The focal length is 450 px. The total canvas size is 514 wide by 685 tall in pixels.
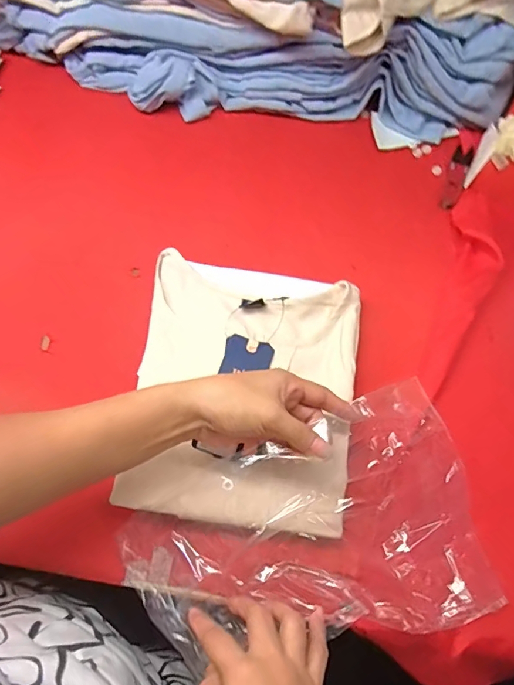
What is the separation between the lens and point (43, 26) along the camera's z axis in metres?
0.619

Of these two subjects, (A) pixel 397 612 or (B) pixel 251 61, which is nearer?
(A) pixel 397 612

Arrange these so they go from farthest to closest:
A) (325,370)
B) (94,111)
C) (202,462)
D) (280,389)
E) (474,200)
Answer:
(94,111) > (474,200) > (325,370) > (202,462) > (280,389)

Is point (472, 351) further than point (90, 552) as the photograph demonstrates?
Yes

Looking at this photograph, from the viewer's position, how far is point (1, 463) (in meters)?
0.290

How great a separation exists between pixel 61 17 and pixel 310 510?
660 mm

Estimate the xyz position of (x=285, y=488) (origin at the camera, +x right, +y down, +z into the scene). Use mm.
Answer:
(24, 130, 378)

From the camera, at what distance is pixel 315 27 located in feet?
1.804

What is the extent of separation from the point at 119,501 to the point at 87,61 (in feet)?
1.819

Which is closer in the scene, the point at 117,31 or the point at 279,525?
the point at 279,525

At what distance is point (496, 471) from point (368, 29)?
0.477m

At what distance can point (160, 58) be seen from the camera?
60.7 centimetres

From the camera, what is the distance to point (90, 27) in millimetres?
607

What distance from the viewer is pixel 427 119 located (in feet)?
2.016

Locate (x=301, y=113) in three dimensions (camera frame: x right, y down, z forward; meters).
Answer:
(0.055, -0.282, 0.618)

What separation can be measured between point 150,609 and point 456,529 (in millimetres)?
280

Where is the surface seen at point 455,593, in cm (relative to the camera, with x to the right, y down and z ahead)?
(17.2, 22.1, 36.9)

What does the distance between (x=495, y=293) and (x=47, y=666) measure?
52.2 cm

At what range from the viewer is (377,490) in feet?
1.242

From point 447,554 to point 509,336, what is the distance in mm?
245

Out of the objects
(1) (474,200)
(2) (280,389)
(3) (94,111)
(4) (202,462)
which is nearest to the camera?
(2) (280,389)

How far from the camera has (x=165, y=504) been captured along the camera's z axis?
1.241ft

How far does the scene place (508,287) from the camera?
19.98 inches
